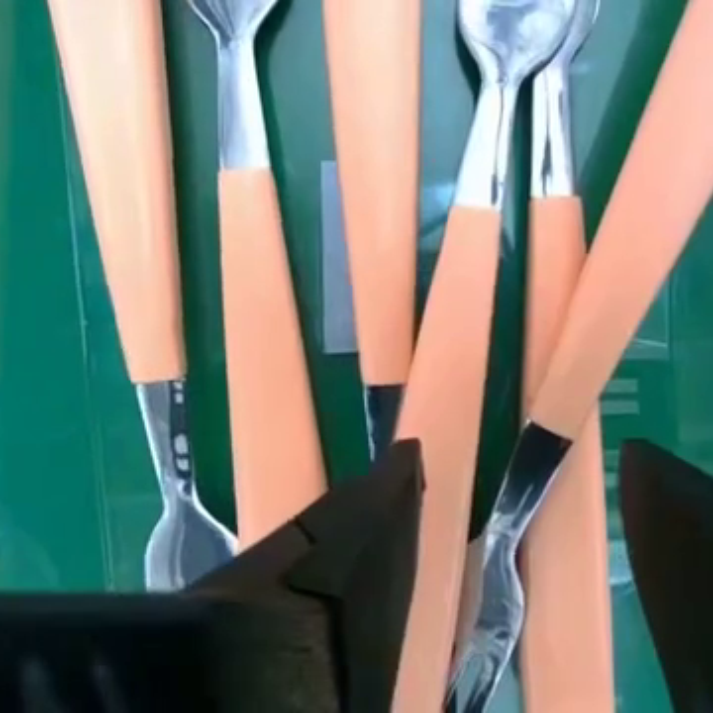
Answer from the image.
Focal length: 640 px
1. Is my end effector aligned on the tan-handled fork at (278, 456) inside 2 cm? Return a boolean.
False
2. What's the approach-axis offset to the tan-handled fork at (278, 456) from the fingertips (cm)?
Approx. 0.9 cm
